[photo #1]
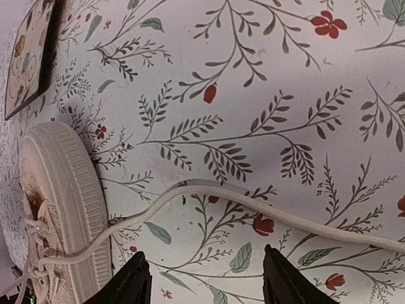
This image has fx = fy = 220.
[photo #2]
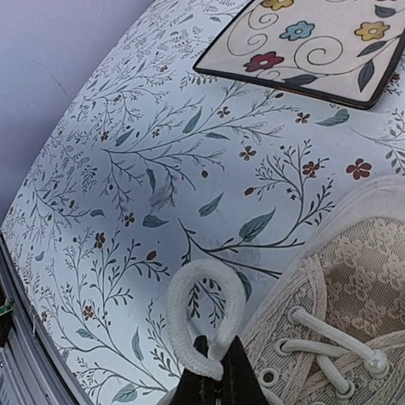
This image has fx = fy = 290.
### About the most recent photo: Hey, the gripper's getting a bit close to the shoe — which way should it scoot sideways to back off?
left

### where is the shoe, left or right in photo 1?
left

